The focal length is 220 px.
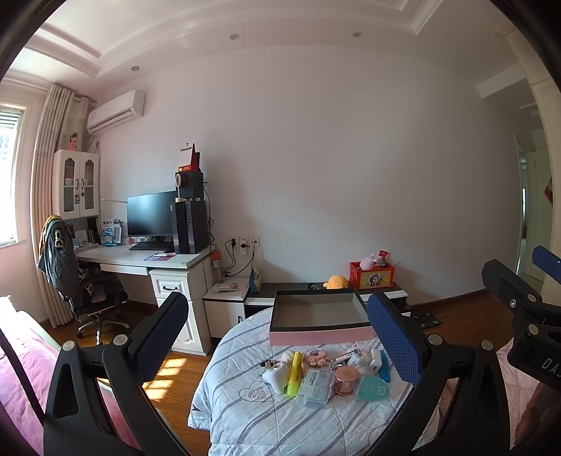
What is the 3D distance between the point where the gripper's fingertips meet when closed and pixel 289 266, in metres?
1.602

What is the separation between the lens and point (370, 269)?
1482 mm

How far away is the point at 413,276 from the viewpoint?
165.9 cm

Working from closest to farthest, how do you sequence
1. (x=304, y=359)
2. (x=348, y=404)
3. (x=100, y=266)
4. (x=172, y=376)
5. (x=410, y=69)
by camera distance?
(x=348, y=404) → (x=304, y=359) → (x=172, y=376) → (x=100, y=266) → (x=410, y=69)

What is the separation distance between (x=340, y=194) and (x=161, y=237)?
151.9cm

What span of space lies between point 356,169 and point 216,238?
1.266 m

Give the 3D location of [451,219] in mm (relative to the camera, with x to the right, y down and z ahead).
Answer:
(1689, -116, 1572)

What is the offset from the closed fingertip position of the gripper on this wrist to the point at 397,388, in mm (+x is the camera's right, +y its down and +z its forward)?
(241, 279, 162)

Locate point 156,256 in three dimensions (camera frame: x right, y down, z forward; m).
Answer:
(-0.829, 0.178, 1.327)

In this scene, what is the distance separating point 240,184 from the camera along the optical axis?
1658 millimetres

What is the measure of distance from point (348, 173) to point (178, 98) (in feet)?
5.542

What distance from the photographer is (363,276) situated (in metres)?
1.475

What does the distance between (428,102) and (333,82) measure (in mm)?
1016

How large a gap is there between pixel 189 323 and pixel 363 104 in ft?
7.130

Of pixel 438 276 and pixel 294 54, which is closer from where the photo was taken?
pixel 294 54

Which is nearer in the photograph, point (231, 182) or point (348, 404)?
point (348, 404)

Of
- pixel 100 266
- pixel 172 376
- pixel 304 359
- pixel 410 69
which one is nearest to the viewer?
pixel 304 359

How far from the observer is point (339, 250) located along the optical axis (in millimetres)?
1672

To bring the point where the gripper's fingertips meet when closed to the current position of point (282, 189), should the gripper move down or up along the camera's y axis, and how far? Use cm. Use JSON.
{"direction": "up", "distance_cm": 35.5}

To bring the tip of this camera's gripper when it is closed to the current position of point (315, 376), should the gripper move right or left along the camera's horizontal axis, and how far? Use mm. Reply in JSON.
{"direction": "right", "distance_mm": 78}

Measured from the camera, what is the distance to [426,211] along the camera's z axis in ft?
5.207

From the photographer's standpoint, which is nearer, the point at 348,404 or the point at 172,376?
the point at 348,404

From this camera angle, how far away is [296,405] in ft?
0.979

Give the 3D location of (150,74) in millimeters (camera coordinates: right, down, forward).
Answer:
(-1351, -1695, 1572)

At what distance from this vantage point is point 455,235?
158.5 cm

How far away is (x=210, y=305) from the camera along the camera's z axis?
54.85 inches

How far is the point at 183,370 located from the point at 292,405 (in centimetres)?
121.9
